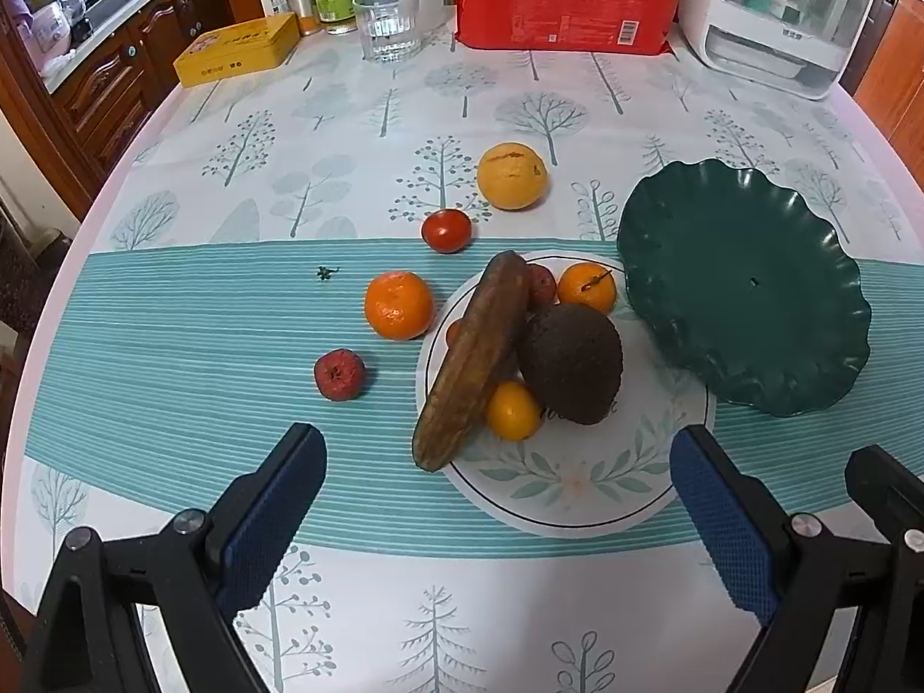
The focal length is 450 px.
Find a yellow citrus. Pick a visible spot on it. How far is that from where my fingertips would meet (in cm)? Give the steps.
Where the fingertips would meet: pixel (492, 422), depth ≈ 13.1 cm
Yellow citrus: pixel (511, 174), depth ≈ 32.2 cm
Ahead = object depth − fingertip depth = 32.2 − 13.1 = 19.1 cm
Right of the fingertips ≈ 1.4 cm
Down from the fingertips ≈ -13.2 cm
Total distance = √(ahead² + right² + down²) = √(19.1² + 1.4² + (-13.2)²) = 23.3 cm
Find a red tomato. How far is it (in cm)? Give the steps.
Position in the image: (446, 230)
Opposite edges: (420, 231), (472, 231)
Size in the image = 472 − 420 = 52 px
True size ≈ 3.8 cm
Distance from the camera = focal length × true size / size in the image = 450 × 3.8 / 52 = 32.9 cm
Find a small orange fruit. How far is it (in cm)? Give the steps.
Position in the image: (511, 409)
Opposite edges: (494, 391), (529, 436)
Size in the image = √((529 − 494)² + (436 − 391)²) = 57 px
True size ≈ 3.3 cm
Distance from the camera = focal length × true size / size in the image = 450 × 3.3 / 57 = 26.1 cm
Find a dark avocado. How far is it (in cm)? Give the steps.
Position in the image: (572, 362)
Opposite edges: (569, 302), (569, 421)
Size in the image = 421 − 302 = 119 px
True size ≈ 6.9 cm
Distance from the camera = focal length × true size / size in the image = 450 × 6.9 / 119 = 26.1 cm
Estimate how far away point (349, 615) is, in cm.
20.7
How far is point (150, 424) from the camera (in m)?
0.257
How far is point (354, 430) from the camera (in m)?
0.268
